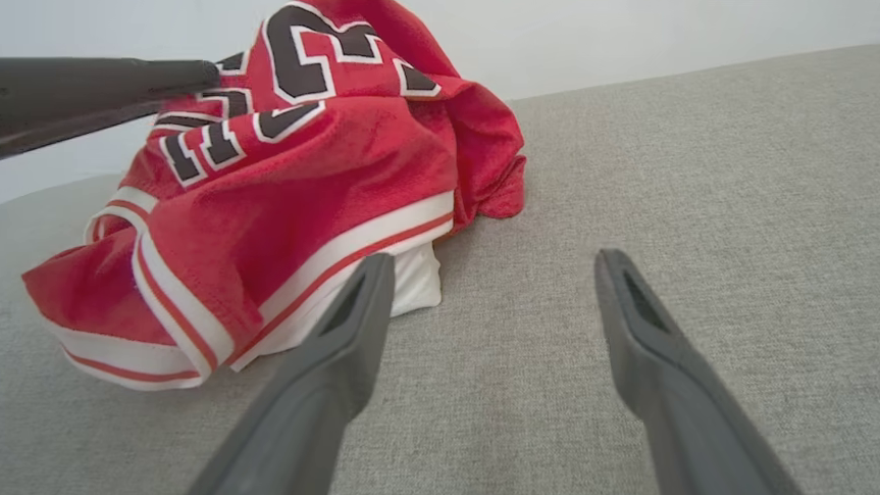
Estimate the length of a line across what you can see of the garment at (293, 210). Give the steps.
True size ≈ 20.2 cm
Opposite edges: (123, 384), (446, 57)
Size in pixels = √((446 - 123)² + (384 - 57)²) = 460 px
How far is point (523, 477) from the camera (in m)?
0.18
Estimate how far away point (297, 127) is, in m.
0.18
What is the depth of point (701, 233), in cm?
24.8
